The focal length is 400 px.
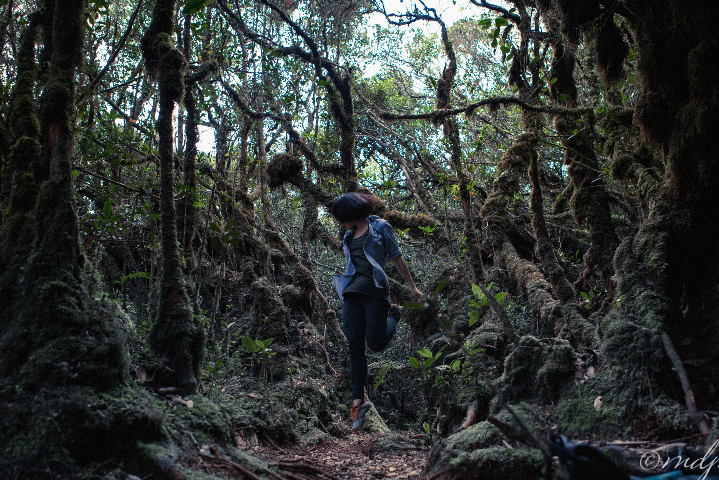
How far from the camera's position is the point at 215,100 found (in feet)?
19.1

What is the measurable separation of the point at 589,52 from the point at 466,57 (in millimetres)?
10440

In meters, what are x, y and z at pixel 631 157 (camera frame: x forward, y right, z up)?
(3.93, 2.65, 0.81)

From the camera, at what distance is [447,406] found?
4109 mm

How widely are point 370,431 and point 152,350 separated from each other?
3.16 metres

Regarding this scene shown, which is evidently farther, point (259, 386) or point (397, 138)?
point (397, 138)

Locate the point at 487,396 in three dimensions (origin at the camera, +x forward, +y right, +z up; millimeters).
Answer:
(3595, 1143, -1405)

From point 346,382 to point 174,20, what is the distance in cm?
521

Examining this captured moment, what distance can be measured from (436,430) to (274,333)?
2.86 m

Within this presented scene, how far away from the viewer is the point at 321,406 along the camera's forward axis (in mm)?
5138

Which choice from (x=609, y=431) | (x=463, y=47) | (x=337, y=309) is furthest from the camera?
(x=463, y=47)

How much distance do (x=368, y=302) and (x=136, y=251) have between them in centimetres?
602

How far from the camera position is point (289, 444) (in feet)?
12.7

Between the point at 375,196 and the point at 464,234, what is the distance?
1.96m

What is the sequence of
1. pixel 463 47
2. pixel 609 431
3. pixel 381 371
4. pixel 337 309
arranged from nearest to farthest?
pixel 609 431
pixel 381 371
pixel 337 309
pixel 463 47

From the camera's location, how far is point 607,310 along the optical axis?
3.82 metres

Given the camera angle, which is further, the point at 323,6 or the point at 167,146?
the point at 323,6

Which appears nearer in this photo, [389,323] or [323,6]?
[389,323]

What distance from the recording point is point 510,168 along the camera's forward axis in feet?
17.7

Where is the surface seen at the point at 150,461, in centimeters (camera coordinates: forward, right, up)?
(173, -91, -97)

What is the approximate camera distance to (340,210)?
4258 mm

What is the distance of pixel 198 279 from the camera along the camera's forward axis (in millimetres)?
3457

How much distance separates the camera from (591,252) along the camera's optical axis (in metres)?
4.22
